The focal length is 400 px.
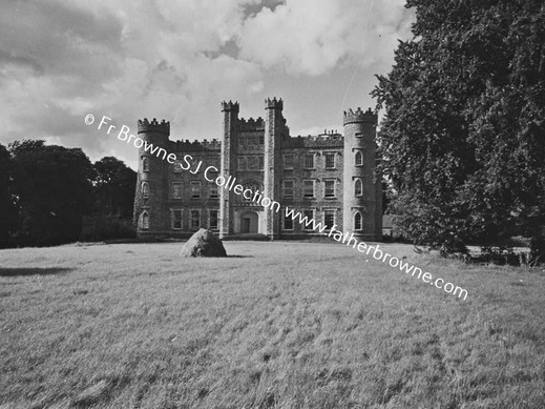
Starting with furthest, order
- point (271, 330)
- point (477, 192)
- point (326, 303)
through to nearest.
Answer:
point (477, 192), point (326, 303), point (271, 330)

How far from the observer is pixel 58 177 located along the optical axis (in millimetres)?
43845

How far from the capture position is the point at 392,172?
58.8ft

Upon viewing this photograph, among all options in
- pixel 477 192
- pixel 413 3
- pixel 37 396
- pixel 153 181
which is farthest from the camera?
pixel 153 181

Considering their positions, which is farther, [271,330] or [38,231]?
[38,231]

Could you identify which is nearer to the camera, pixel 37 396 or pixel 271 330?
pixel 37 396

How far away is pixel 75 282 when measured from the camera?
9.64 metres

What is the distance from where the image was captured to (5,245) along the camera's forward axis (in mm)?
34431

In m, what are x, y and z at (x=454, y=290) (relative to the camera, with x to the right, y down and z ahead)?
(4.35, 2.06, 9.51)

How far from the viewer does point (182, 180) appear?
162 feet

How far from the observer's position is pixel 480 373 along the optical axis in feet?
15.7

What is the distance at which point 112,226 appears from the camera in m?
43.1

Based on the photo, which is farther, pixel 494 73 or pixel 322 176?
pixel 322 176

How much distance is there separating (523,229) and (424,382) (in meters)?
12.7

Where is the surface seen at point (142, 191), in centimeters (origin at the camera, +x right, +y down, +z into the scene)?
(-1569, -152, 4828)

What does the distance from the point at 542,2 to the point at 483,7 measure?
1.89 meters

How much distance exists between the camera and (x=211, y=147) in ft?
161

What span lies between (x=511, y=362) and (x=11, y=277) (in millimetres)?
11247

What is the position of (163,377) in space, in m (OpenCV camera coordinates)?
(-1.17, 1.86, 4.30)

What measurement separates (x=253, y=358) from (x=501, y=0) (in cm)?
1609

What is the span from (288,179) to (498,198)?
32.5m

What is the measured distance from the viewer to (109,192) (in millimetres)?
70911

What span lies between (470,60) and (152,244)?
87.8 feet
